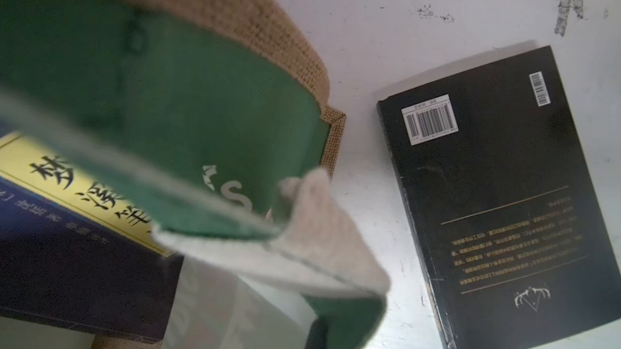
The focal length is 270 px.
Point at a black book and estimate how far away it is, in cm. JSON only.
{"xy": [503, 203], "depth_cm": 21.0}
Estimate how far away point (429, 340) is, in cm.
22.5
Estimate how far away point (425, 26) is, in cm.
23.4
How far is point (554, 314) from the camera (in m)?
0.206
